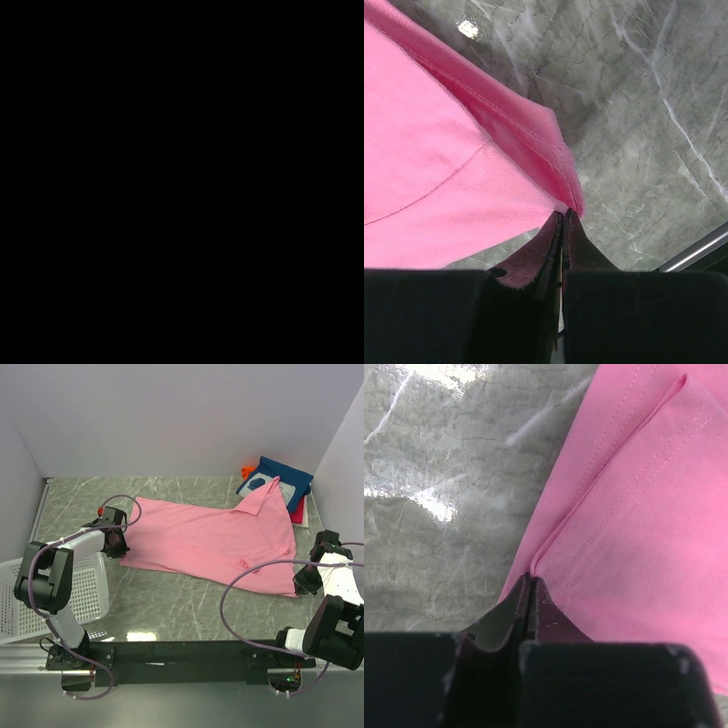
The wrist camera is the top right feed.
### Please tell me the depth of the surface at (557,13) as seen from the camera.
14cm

### Which has the larger distance to the camera, the surface at (550,229) or the surface at (407,45)?
the surface at (407,45)

### Answer this for the image: the surface at (552,239) closer to the camera than the surface at (645,99)?
yes

### Depth estimate for the surface at (533,83), please.
16cm

### does the surface at (457,180) sit further than 11cm away from the lens
yes

### How far are the surface at (645,99) and the surface at (407,45) from each other?
12cm

